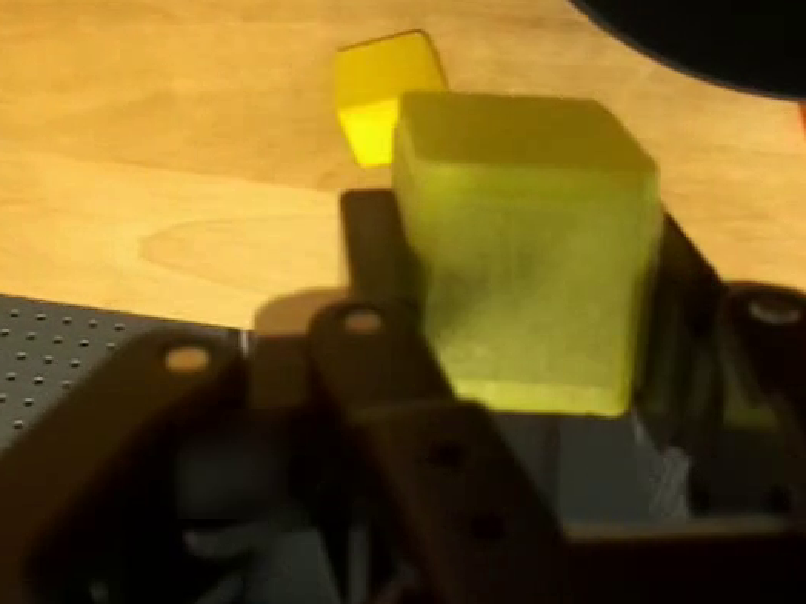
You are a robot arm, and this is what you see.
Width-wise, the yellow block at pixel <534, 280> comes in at 3.1 cm.
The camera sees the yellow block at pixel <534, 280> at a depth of 14.2 cm.
